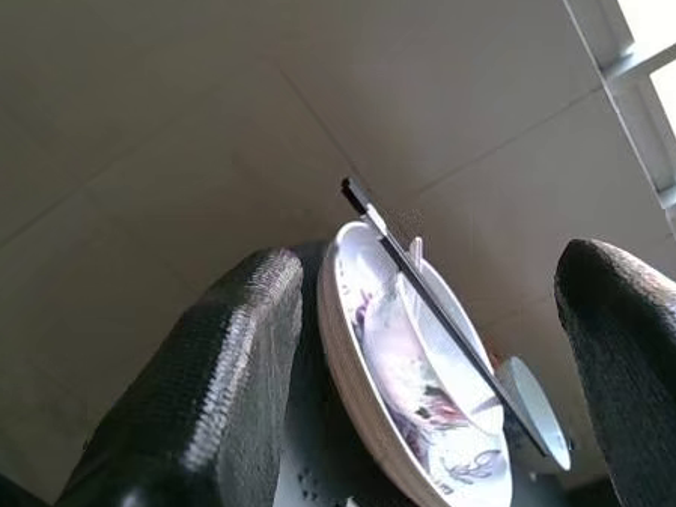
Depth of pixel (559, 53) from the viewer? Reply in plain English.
The distance between the lens and pixel (559, 53) is 52.4 centimeters.
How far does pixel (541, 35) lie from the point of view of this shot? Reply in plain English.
Looking through the camera, pixel (541, 35) is about 51.5 centimeters away.
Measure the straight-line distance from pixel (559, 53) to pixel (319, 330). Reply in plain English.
Measured in 3D, the distance from pixel (559, 53) to pixel (319, 330) is 33.9 centimeters.
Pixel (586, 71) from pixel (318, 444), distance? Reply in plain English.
The real-world distance between pixel (586, 71) and pixel (318, 444) is approximately 40.8 centimeters.
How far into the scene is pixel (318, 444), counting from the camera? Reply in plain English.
Seen from the camera, pixel (318, 444) lies at a depth of 33.8 centimeters.
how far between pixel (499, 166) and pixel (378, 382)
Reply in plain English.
The distance of pixel (499, 166) from pixel (378, 382) is about 29.7 centimeters.
